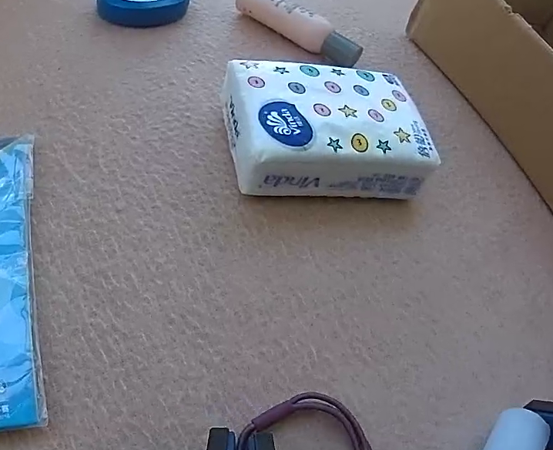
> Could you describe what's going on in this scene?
Several everyday items are spread out on a textured, beige-pink surface. A white Vinda tissue pack with colourful stars and dots lies near a pale pink tube with a grey cap, with part of a cardboard box at the upper right and a round blue object at the top. A shiny blue package sits at the left edge, while a dark reddish-brown loop of cord and a white rounded object show along the bottom.
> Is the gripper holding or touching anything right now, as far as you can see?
Not that I can clearly see.
> Work out whether the spot at (122,270) or the spot at (72,389) is the more distant one.
The spot at (122,270).
